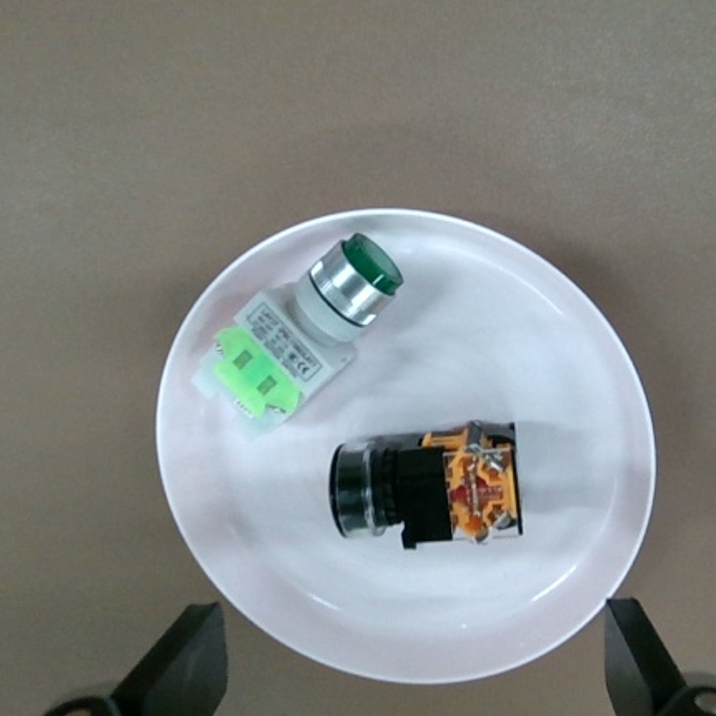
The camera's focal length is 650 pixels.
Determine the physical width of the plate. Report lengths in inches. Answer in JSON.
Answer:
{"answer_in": 7.2}
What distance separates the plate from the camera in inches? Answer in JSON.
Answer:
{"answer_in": 9.2}
